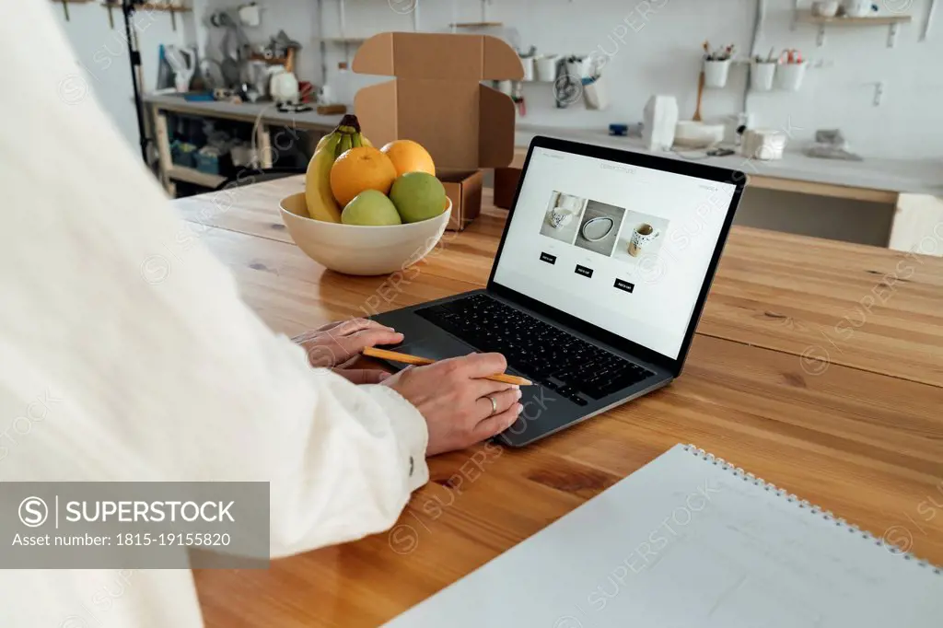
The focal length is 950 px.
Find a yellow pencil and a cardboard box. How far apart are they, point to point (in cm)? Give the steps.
Yellow pencil: pixel (427, 360), depth ~ 95.3 cm
Cardboard box: pixel (441, 105), depth ~ 157.2 cm
Offset across the image ~ 39.1 cm
Depth offset = 157.2 - 95.3 = 61.9 cm
Straight-line distance = sqrt(offset across the image**2 + depth offset**2) = sqrt(39.1**2 + 61.9**2) = 73.2 cm
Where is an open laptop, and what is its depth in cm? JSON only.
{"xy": [587, 281], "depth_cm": 104.9}
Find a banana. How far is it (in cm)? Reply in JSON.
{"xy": [324, 165], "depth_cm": 127.5}
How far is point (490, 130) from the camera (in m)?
1.575
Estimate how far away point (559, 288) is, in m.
1.076
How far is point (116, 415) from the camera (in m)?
0.607
